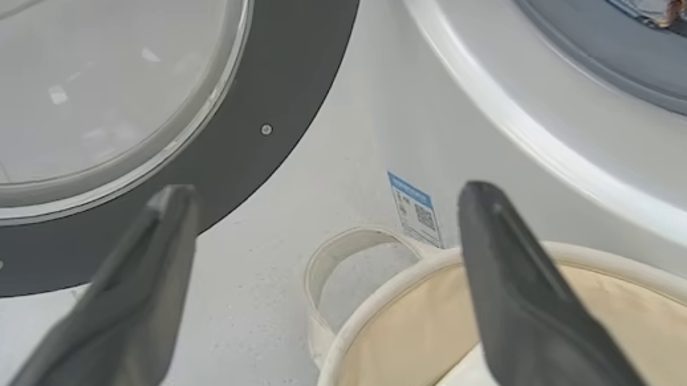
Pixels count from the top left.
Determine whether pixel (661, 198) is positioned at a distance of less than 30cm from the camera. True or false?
false
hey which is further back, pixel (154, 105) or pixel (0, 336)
pixel (0, 336)
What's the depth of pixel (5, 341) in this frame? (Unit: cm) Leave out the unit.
84.2
